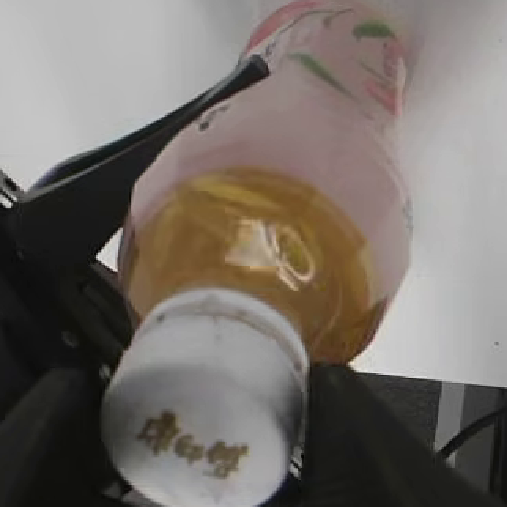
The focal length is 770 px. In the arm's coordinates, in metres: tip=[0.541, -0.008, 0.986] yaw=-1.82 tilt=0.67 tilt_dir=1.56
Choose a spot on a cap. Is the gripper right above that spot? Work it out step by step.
Cap: pixel (205, 414)
Spot straight below the gripper: (196, 424)
Gap right in the picture: about 0.006 m
Gap up in the picture: about 0.010 m
Picture right, in the arm's axes = (cos(yaw), sin(yaw)) = (cos(-1.82), sin(-1.82)) = (-0.247, -0.969)
Picture up, in the arm's axes = (-sin(yaw), cos(yaw)) = (0.969, -0.247)
Move = gap right * picture right + gap up * picture up = 0.006 * (-0.247, -0.969) + 0.010 * (0.969, -0.247) = (0.008, -0.008) m
New position = tip + move = (0.541, -0.008) + (0.008, -0.008) = (0.549, -0.016) m
Distance to move = sqrt(0.008^2 + (-0.008)^2) = 0.011 m
Lined up (within 0.02 m)? 0.011 < 0.02, so yes
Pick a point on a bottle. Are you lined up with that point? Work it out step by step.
Bottle: pixel (301, 211)
Spot straight below the gripper: (196, 424)
Gap right in the picture: about -0.003 m
Gap up in the picture: about 0.021 m
Picture right, in the arm's axes = (cos(yaw), sin(yaw)) = (cos(-1.82), sin(-1.82)) = (-0.247, -0.969)
Picture up, in the arm's axes = (-sin(yaw), cos(yaw)) = (0.969, -0.247)
Move = gap right * picture right + gap up * picture up = -0.003 * (-0.247, -0.969) + 0.021 * (0.969, -0.247) = (0.021, -0.002) m
New position = tip + move = (0.541, -0.008) + (0.021, -0.002) = (0.562, -0.010) m
Distance to move = sqrt(0.021^2 + (-0.002)^2) = 0.021 m
Lined up (within 0.02 m)? 0.021 >= 0.02, so no
